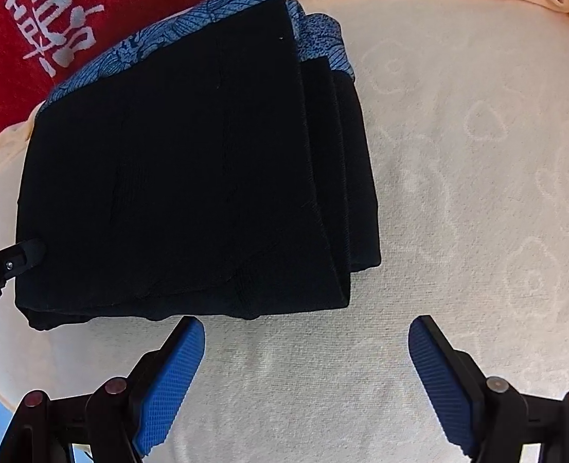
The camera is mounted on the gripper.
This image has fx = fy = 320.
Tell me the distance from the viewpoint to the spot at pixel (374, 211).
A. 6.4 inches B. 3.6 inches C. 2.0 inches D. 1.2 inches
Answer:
A
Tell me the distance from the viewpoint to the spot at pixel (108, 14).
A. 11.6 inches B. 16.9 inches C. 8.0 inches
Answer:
C
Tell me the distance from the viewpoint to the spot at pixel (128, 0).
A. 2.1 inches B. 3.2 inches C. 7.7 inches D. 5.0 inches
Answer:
C
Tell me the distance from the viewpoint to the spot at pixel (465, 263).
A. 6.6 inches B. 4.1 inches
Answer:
A
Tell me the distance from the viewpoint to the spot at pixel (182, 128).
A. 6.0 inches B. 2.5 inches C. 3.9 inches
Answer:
A
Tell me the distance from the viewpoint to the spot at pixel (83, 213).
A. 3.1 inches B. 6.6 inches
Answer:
B
